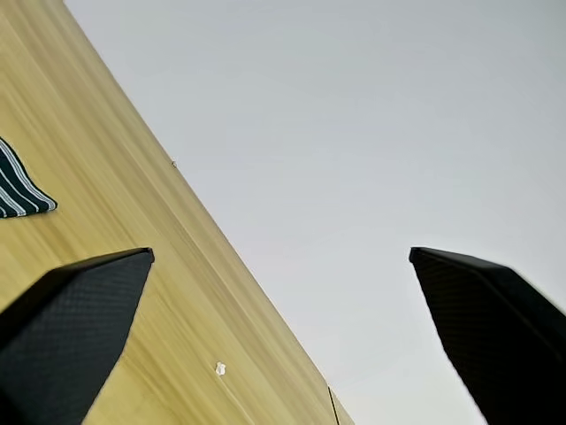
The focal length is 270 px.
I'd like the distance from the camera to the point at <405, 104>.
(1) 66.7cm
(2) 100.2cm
1
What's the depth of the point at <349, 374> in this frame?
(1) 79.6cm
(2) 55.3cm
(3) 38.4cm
1
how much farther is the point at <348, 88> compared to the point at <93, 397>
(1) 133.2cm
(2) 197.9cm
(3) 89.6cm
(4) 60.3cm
4
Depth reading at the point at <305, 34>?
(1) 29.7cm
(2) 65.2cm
2
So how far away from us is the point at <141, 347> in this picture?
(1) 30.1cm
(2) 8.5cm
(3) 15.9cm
1
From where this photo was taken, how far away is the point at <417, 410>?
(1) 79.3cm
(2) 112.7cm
1
